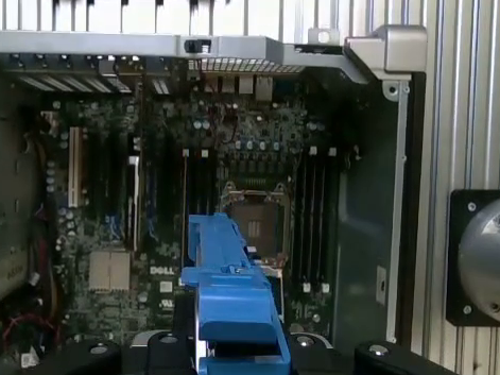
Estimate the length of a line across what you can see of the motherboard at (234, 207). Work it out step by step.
Actual size: about 30.7 cm
Edge pixels: (56, 211), (335, 205)
Size in the image = sqrt((335 - 56)^2 + (211 - 205)^2) = 279 px
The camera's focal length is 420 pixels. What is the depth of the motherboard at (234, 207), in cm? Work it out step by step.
Distance from the camera = focal length * actual size / size in the image = 420 * 30.7 / 279 = 46.2 cm
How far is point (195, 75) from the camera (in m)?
0.426
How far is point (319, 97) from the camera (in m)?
0.453
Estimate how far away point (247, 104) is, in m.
0.451
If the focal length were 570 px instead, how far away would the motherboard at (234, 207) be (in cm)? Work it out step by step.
Distance from the camera = focal length * actual size / size in the image = 570 * 30.7 / 279 = 62.7 cm
